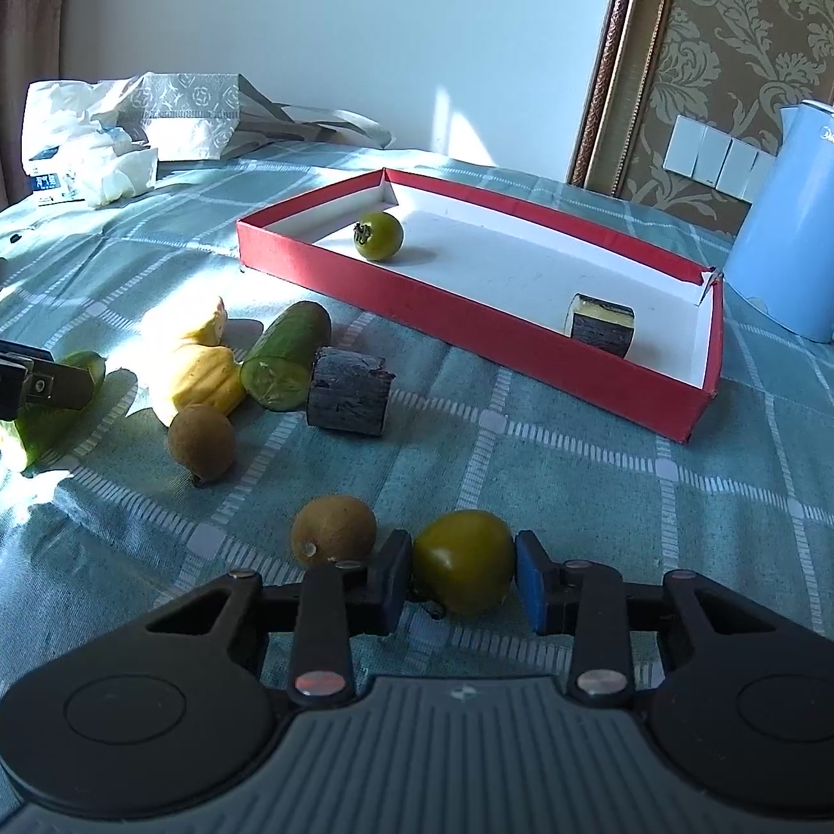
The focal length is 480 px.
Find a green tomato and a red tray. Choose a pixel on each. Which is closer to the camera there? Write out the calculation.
Green tomato: at (464, 559), depth ≈ 13.0 cm
Red tray: at (467, 308), depth ≈ 24.2 cm
Depths: 13.0 < 24.2
Answer: green tomato
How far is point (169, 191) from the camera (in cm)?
41.2
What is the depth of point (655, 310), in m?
0.334
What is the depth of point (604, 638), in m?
0.067
